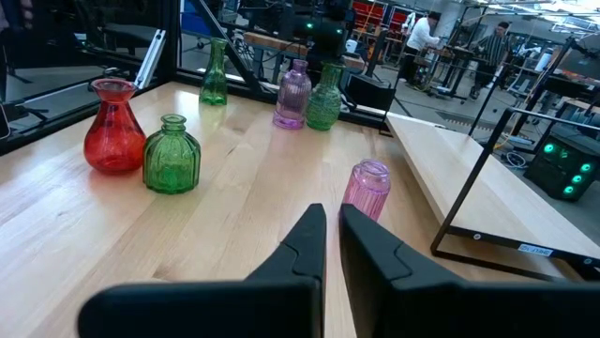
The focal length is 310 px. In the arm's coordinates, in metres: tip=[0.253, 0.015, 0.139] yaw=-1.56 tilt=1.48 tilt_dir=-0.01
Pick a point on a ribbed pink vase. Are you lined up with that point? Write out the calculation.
Ribbed pink vase: at (357, 195)
Spot straight below the gripper: below the image
Gap right in the image ≈ 0.075 m
Gap up in the image ≈ 0.200 m
Image right, in the arm's axes = (cos(yaw), sin(yaw)) = (cos(-1.56), sin(-1.56)) = (0.011, -1.000)
Image up, in the arm's axes = (-sin(yaw), cos(yaw)) = (1.000, 0.011)
Move = gap right × image right + gap up × image up = 0.075 × (0.011, -1.000) + 0.200 × (1.000, 0.011) = (0.201, -0.073) m
Target = tip + move = (0.253, 0.015) + (0.201, -0.073) = (0.454, -0.058) m
Length of the move = √(0.201² + (-0.073)²) = 0.214 m
Lined up (within 0.02 m)? 0.214 ≥ 0.02, so no
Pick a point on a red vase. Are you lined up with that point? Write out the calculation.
Red vase: at (115, 137)
Spot straight below the gripper: below the image
Gap right in the image ≈ -0.200 m
Gap up in the image ≈ 0.235 m
Image right, in the arm's axes = (cos(yaw), sin(yaw)) = (cos(-1.56), sin(-1.56)) = (0.011, -1.000)
Image up, in the arm's axes = (-sin(yaw), cos(yaw)) = (1.000, 0.011)
Move = gap right × image right + gap up × image up = -0.200 × (0.011, -1.000) + 0.235 × (1.000, 0.011) = (0.233, 0.203) m
Target = tip + move = (0.253, 0.015) + (0.233, 0.203) = (0.486, 0.218) m
Length of the move = √(0.233² + 0.203²) = 0.309 m
Lined up (within 0.02 m)? 0.309 ≥ 0.02, so no
